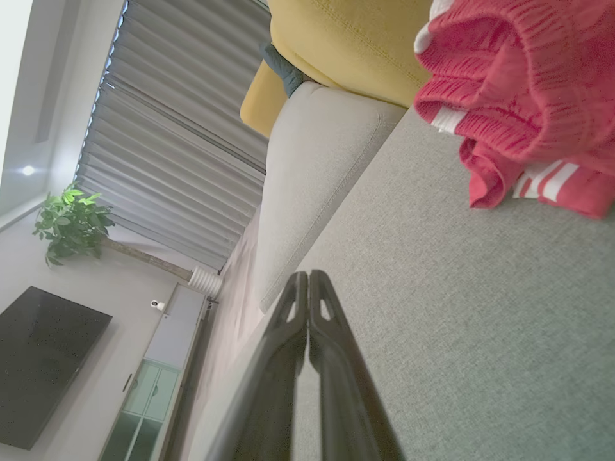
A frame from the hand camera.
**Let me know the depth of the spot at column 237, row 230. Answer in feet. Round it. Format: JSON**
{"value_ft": 14}

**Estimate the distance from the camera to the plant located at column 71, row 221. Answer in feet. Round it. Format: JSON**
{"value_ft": 10}

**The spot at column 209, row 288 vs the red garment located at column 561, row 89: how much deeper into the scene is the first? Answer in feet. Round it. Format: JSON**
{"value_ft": 11}

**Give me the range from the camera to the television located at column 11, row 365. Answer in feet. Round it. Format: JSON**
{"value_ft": 7}

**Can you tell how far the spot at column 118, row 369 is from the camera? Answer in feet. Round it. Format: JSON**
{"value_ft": 8}

